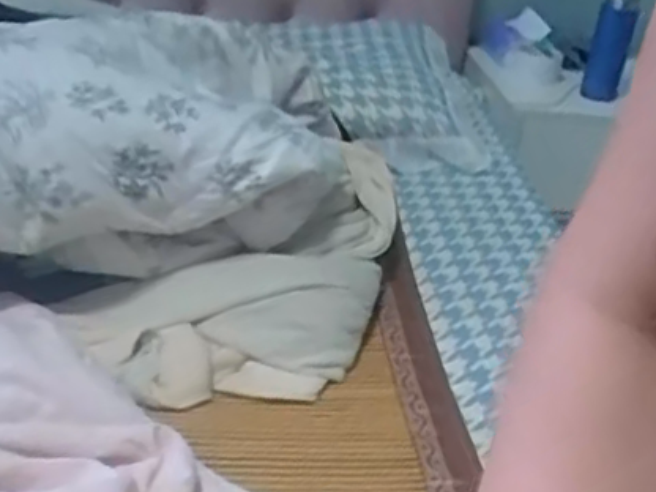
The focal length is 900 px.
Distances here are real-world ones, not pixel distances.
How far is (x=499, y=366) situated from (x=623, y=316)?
0.59 m

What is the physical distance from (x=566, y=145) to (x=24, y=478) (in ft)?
3.67

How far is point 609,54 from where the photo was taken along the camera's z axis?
155.9cm

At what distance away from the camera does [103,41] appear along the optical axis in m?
0.89

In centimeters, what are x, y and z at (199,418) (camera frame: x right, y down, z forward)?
(-11.4, 15.3, 78.9)

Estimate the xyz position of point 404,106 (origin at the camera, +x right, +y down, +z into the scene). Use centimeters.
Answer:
(11.2, -20.5, 131.9)

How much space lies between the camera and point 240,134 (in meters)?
0.88

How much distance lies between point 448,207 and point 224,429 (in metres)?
0.54

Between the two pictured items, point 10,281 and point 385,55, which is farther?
point 385,55

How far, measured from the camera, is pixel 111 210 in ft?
2.73

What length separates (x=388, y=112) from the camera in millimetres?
1327

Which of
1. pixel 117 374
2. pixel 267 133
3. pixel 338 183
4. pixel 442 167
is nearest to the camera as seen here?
pixel 117 374

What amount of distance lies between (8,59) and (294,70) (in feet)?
1.36

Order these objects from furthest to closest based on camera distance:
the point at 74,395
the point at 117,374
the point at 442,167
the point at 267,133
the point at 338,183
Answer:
the point at 442,167, the point at 338,183, the point at 267,133, the point at 117,374, the point at 74,395

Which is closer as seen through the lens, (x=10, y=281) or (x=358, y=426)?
(x=358, y=426)

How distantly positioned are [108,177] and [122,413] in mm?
235

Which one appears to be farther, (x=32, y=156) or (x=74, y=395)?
(x=32, y=156)

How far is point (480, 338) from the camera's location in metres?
0.94

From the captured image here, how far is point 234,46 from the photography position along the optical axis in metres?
1.08

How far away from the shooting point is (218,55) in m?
1.07

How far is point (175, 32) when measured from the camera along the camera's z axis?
1020 mm

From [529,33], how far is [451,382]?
102.0cm

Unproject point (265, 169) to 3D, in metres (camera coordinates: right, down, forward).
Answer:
(-0.061, -0.074, 0.868)
